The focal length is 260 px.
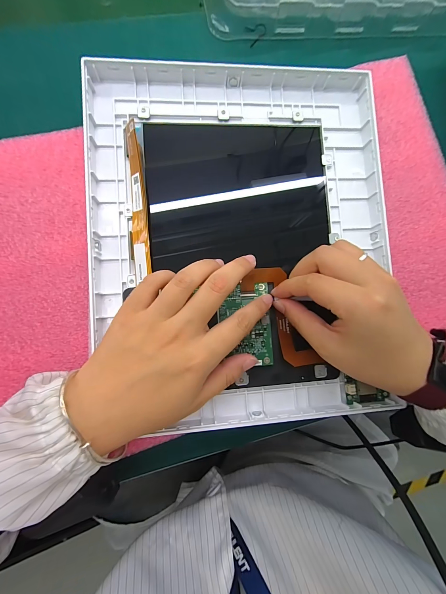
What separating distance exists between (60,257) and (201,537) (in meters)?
0.27

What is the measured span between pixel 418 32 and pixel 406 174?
0.19 metres

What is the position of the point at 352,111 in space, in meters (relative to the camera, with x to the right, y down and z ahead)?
(0.126, -0.181, 0.256)

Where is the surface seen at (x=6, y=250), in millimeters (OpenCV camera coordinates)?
(-184, -39, 221)

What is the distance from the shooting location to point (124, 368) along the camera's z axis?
0.16 meters

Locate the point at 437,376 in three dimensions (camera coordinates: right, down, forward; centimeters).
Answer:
(13.9, 5.2, 16.8)

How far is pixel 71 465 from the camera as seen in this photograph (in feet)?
0.48

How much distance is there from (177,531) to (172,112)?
0.37 m

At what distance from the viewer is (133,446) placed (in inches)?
8.62

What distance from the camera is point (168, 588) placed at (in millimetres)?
191

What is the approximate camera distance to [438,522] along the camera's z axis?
16.96 inches

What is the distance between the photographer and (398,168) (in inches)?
10.66

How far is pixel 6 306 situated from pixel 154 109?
8.35 inches

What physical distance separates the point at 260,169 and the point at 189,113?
65.8 centimetres

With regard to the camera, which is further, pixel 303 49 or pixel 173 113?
pixel 303 49

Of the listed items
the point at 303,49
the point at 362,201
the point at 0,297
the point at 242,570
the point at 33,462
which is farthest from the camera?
the point at 303,49

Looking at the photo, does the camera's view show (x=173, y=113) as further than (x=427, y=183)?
No

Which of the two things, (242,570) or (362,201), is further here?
(362,201)

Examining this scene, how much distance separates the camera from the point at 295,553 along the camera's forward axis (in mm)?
200

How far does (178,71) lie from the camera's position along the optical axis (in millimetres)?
228

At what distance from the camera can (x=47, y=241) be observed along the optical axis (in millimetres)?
225

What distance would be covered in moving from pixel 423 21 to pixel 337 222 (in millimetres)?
278

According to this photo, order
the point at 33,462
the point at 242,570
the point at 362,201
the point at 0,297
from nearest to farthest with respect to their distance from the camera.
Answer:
the point at 33,462 → the point at 242,570 → the point at 0,297 → the point at 362,201
